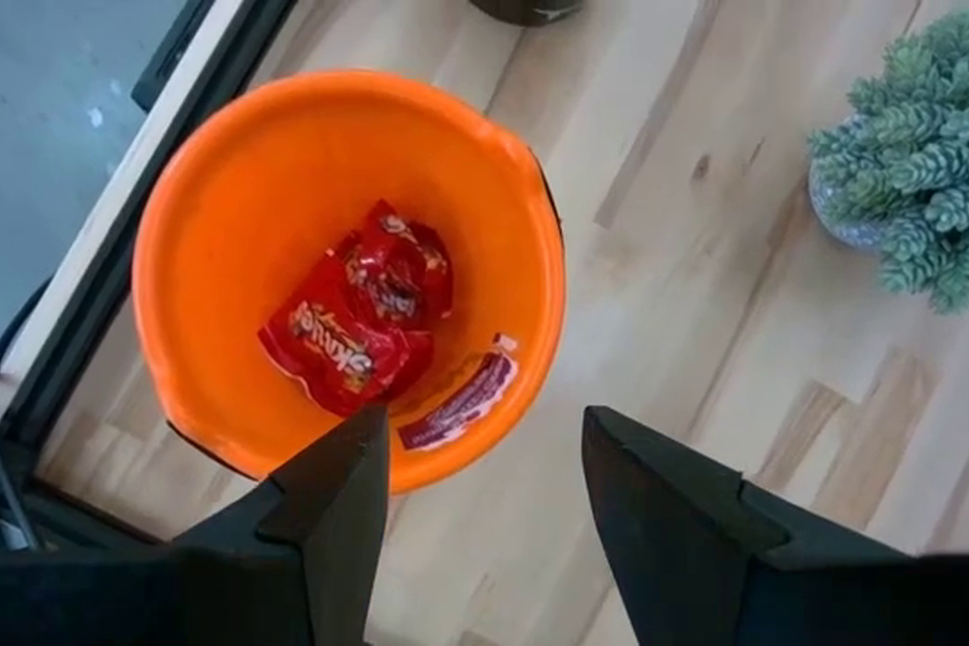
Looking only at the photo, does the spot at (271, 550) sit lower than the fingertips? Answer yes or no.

Yes.

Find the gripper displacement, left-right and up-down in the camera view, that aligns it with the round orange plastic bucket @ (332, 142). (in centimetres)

The end effector points straight at the round orange plastic bucket after shifting 5.7 cm to the left and 4.5 cm up.

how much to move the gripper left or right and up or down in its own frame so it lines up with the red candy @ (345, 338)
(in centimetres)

The alignment correction needed for the red candy @ (345, 338) in the gripper's frame is 5.7 cm to the left and 5.1 cm down.

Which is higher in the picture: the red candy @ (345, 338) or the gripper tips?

In the picture, the red candy @ (345, 338) appears higher than the gripper tips.

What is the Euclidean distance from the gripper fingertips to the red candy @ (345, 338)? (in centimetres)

The straight-line distance between the gripper tips and the red candy @ (345, 338) is 19.6 cm.

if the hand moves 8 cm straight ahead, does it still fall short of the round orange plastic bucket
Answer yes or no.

Yes.

